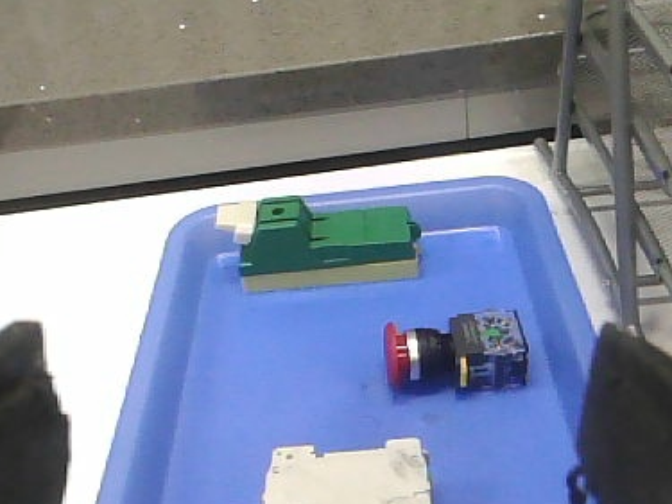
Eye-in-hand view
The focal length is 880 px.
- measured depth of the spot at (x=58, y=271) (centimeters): 64.5
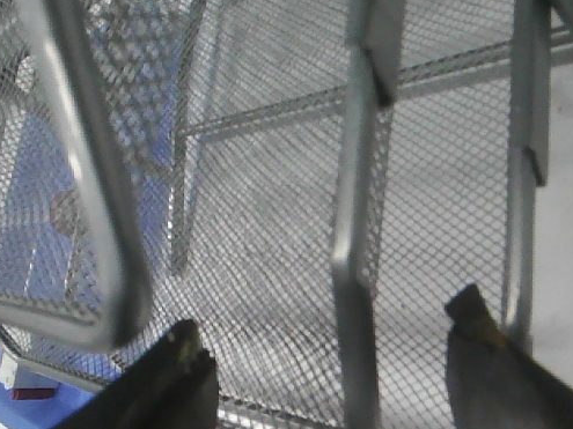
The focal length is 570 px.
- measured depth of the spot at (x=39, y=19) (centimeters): 7.0
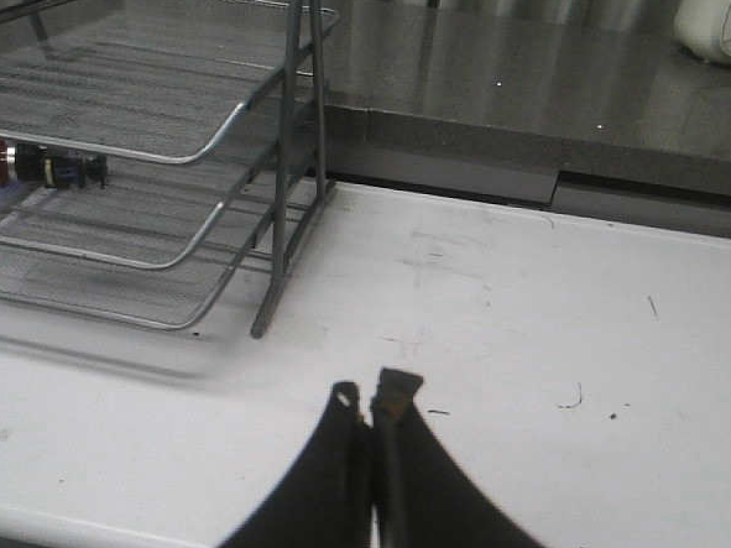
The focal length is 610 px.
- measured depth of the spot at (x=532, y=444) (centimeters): 42.5
